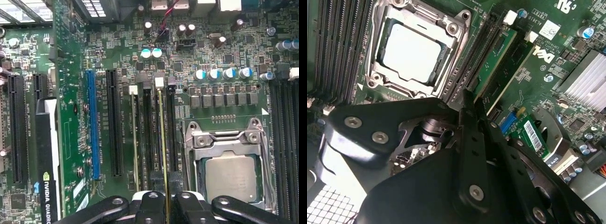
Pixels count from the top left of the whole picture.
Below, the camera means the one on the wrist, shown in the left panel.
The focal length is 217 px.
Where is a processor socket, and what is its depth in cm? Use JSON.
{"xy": [229, 177], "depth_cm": 18.3}
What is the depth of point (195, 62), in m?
0.192
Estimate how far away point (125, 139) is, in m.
0.188
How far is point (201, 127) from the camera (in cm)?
19.1
